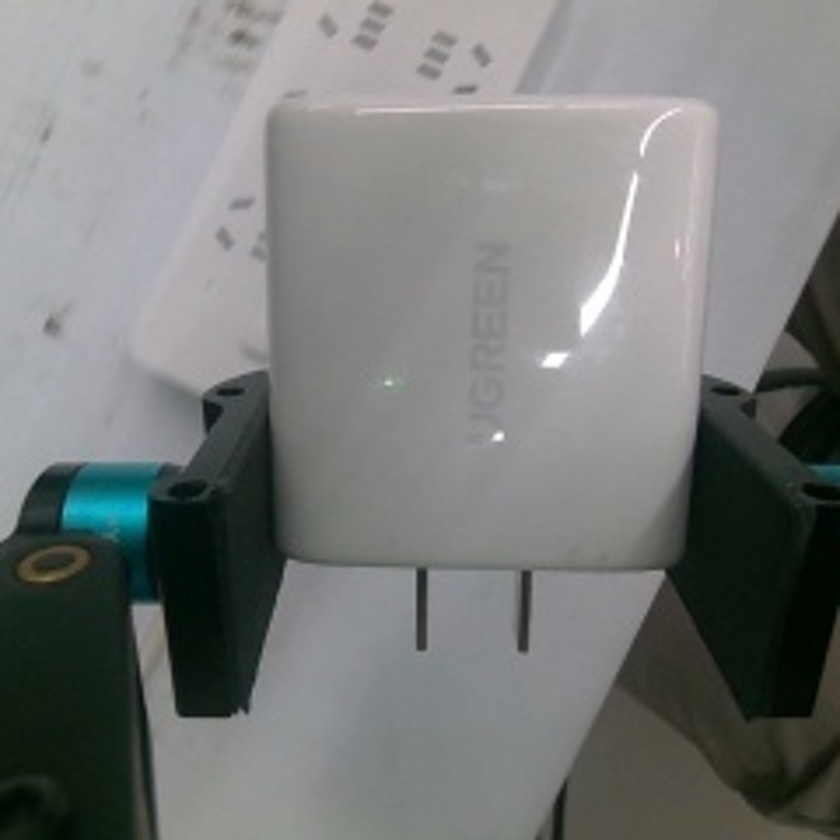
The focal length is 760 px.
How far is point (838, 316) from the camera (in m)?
0.45
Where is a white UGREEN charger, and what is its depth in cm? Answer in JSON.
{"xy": [488, 222], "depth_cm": 8.8}
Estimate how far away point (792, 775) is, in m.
0.40
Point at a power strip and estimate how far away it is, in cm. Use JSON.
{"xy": [421, 47], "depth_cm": 26.5}
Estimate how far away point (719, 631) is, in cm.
9.0
